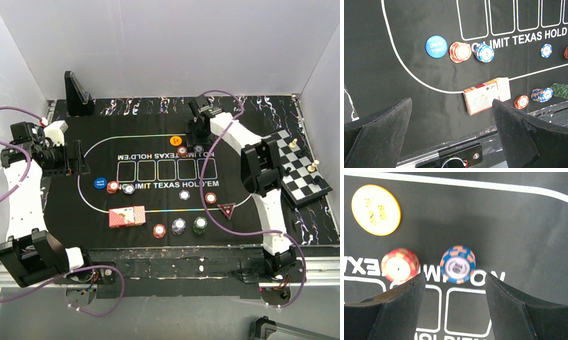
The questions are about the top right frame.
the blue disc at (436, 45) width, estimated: 4.9 cm
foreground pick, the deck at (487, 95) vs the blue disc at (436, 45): the blue disc
